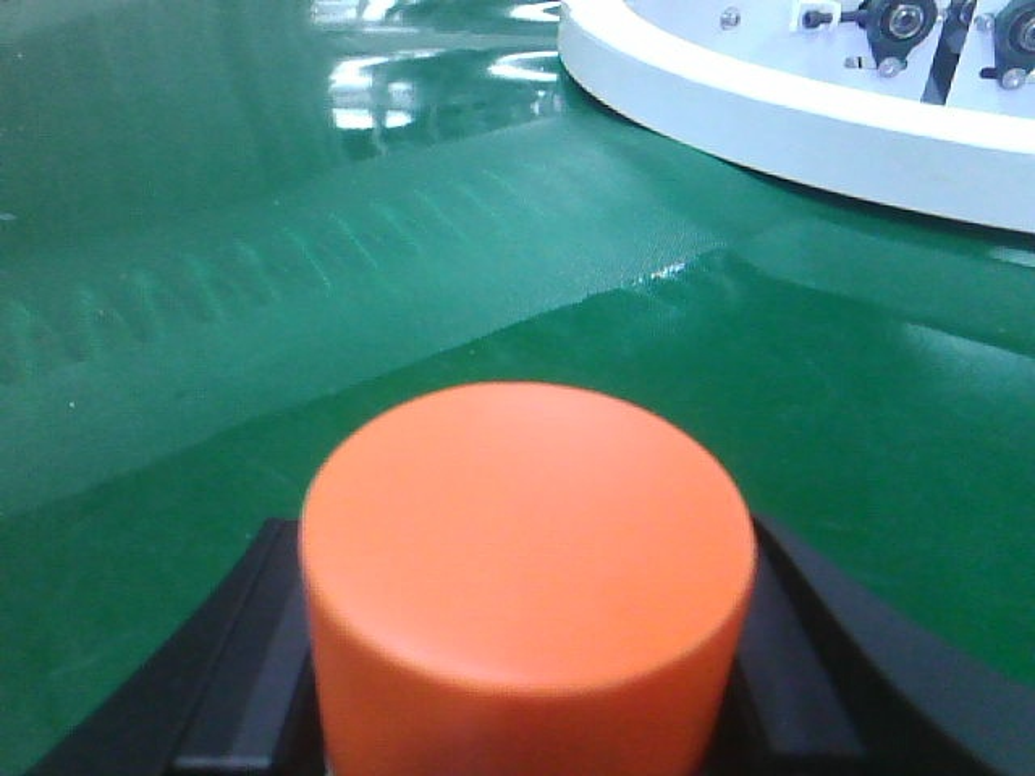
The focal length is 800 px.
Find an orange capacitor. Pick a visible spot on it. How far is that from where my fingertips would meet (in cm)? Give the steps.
Where the fingertips would meet: pixel (519, 560), depth ≈ 12.0 cm
Orange capacitor: pixel (529, 553), depth ≈ 7.3 cm
Ahead = object depth − fingertip depth = 7.3 − 12.0 = -4.7 cm
Right of the fingertips ≈ 0.1 cm
Down from the fingertips ≈ -1.2 cm
Total distance = √(ahead² + right² + down²) = √((-4.7)² + 0.1² + (-1.2)²) = 4.9 cm
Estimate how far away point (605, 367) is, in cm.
26.9
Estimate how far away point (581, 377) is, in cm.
26.5
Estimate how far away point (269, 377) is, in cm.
27.6
